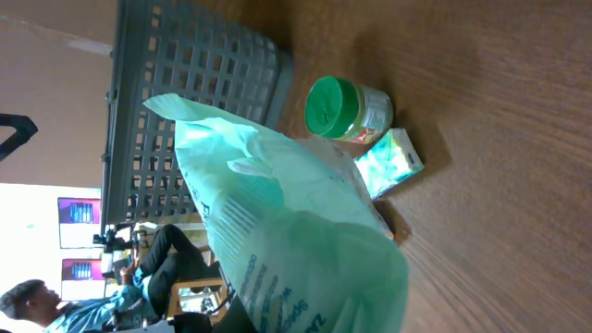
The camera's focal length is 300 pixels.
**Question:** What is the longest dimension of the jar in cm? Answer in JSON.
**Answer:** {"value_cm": 9.9}

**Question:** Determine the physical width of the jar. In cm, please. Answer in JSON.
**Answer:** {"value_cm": 5.8}

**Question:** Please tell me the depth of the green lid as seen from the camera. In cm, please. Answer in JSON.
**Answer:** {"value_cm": 31.8}

